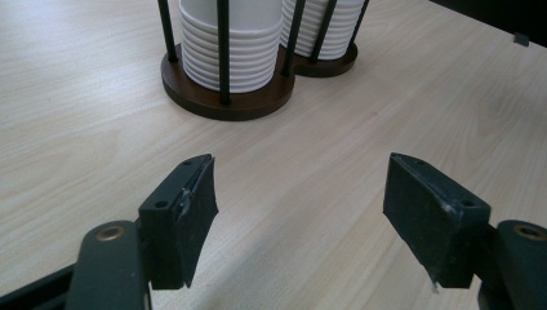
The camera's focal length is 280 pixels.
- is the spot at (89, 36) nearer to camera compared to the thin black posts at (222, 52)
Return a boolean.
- False
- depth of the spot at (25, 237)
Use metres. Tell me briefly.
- In this image, the depth of the spot at (25, 237) is roughly 0.13 m.
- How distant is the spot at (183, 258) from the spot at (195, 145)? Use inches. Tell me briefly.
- Straight-line distance, the spot at (195, 145) to the spot at (183, 258): 5 in.
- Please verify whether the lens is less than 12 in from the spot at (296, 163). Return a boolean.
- True
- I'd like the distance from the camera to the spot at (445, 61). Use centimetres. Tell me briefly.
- The z-distance from the camera to the spot at (445, 61) is 34 cm.
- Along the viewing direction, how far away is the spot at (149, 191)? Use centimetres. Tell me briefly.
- The z-distance from the camera to the spot at (149, 191) is 16 cm.
